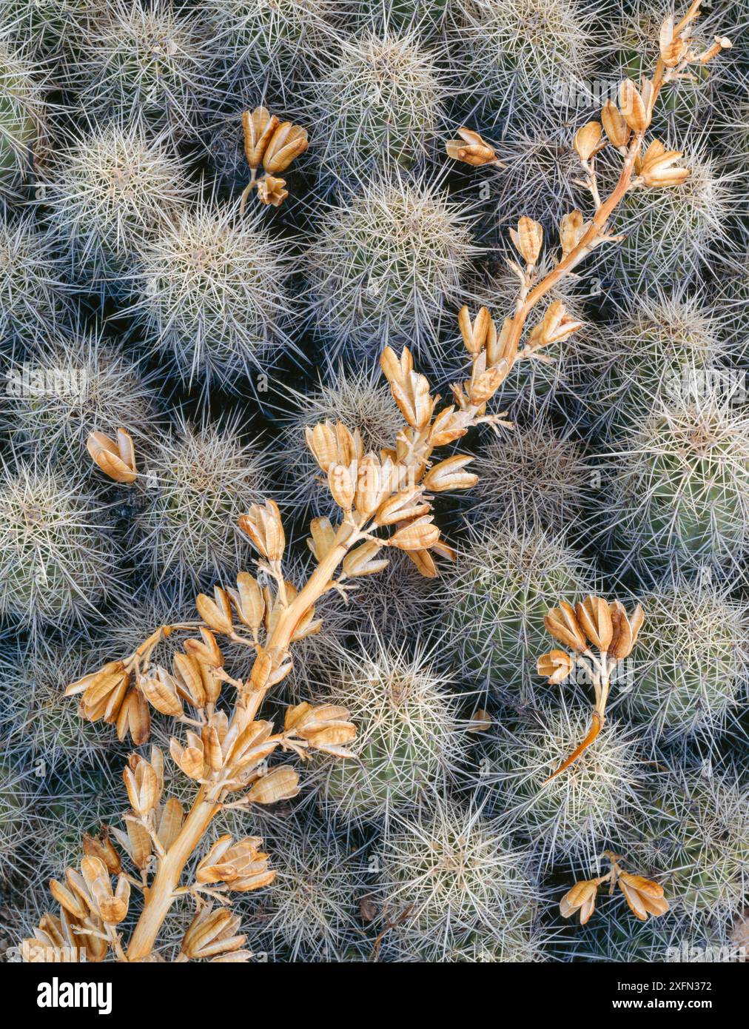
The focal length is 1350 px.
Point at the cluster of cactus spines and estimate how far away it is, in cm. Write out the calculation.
Position in the image: (389, 266)
Edges: (334, 354), (430, 185)
Apparent size = √((430 - 334)² + (354 - 185)²) = 194 px
Actual size ≈ 7.4 cm
Distance = focal length × actual size / apparent size = 1350 × 7.4 / 194 = 51.5 cm
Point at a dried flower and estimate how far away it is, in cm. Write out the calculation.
Position in the image: (629, 886)
Edges: (562, 897), (662, 892)
Apparent size = √((662 - 562)² + (897 - 892)²) = 100 px
Actual size ≈ 3.8 cm
Distance = focal length × actual size / apparent size = 1350 × 3.8 / 100 = 51.3 cm
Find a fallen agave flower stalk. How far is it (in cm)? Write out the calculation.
Position in the image: (582, 645)
Edges: (550, 781), (599, 598)
Apparent size = √((599 - 550)² + (781 - 598)²) = 189 px
Actual size ≈ 6.7 cm
Distance = focal length × actual size / apparent size = 1350 × 6.7 / 189 = 47.9 cm
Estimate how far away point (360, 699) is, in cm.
49.7
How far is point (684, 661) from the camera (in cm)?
50.8
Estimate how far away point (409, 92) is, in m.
0.51
